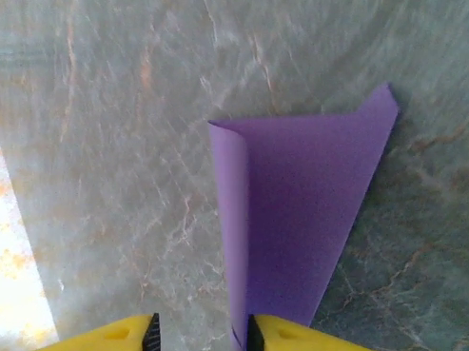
How far should the end effector advance along its axis to be level with the layered purple paper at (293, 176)? Answer in inches. Just the number.
1.9
Relative to my fingertips, how far to the side is the layered purple paper? Answer in inches. Just the number. Positive means left.
-1.2
